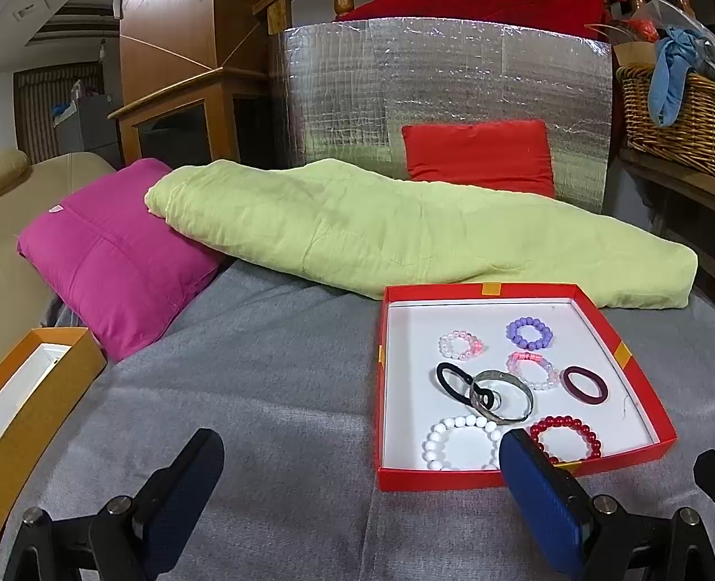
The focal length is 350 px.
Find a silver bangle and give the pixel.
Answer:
(506, 397)

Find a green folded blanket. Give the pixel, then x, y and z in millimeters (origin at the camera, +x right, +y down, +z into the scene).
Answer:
(416, 236), at (81, -76, 474)

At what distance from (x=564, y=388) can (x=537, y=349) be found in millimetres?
62

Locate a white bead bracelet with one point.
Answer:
(458,442)

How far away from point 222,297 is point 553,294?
1.540 feet

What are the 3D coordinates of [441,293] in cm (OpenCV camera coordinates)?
(10.7, 0.3, 43.4)

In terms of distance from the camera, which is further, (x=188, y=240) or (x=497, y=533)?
(x=188, y=240)

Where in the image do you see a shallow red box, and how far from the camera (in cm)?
(642,394), 24.4 cm

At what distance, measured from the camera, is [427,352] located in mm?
356

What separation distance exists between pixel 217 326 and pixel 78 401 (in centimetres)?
22.6

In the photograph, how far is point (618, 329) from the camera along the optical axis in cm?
36.8

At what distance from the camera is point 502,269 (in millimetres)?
443

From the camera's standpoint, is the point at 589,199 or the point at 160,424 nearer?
the point at 160,424

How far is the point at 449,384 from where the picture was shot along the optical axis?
0.310 m

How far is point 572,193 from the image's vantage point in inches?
34.41

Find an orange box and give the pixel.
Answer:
(9, 439)

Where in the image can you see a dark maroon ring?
(584, 385)

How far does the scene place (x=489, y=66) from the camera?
784 mm

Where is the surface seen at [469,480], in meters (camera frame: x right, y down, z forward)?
(0.079, 0.131, 0.207)

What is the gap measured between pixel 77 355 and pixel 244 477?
298 mm

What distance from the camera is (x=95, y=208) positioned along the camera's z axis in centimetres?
46.6

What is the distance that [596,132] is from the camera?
0.758 metres

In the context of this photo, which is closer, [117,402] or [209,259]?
[117,402]
